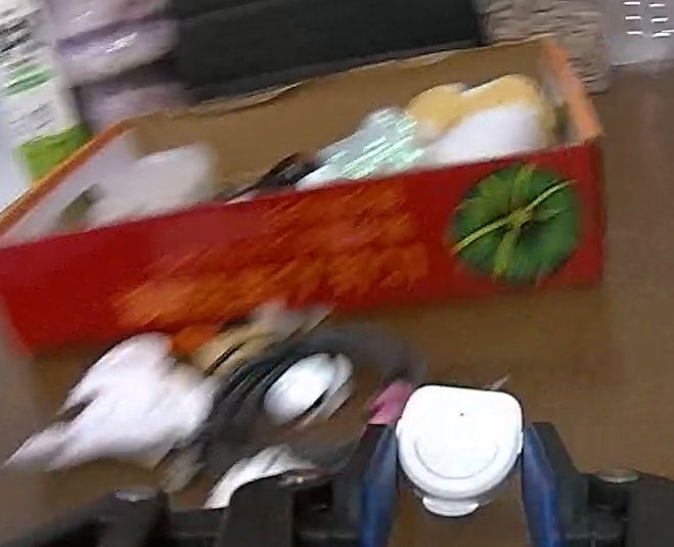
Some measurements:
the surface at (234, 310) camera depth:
0.37 m
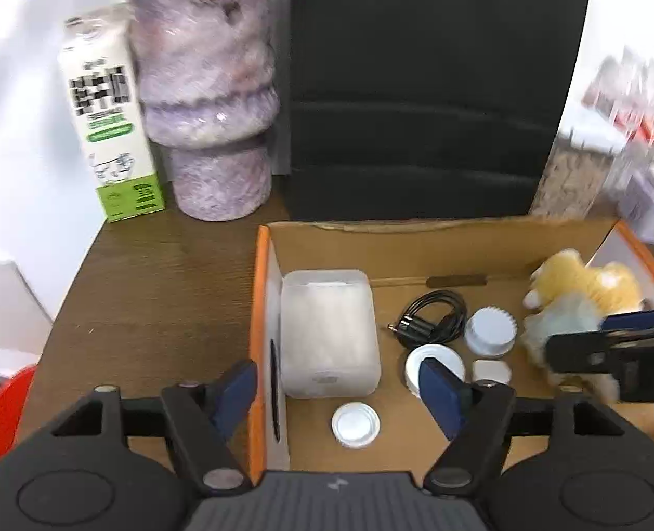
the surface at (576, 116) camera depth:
0.35 m
